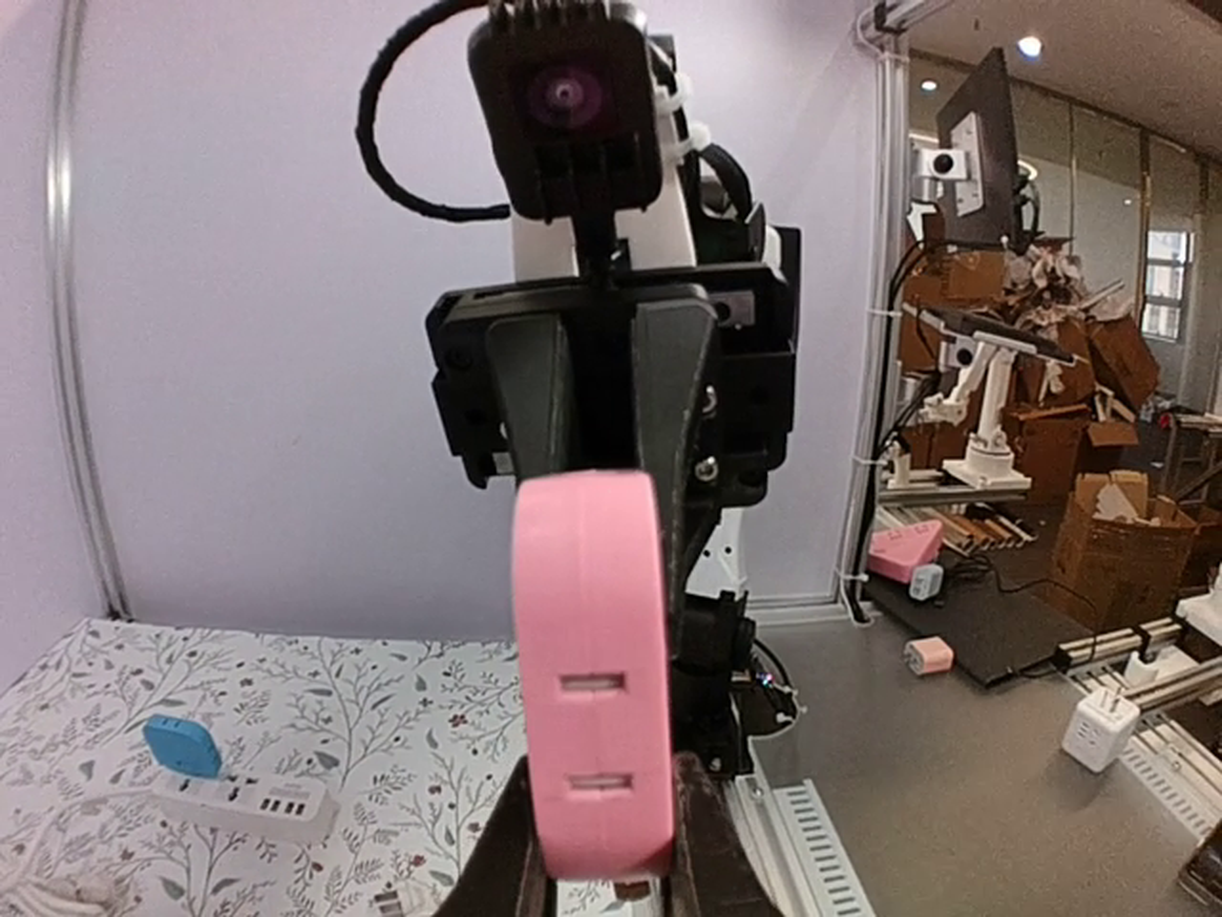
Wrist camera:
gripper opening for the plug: 0.017 m
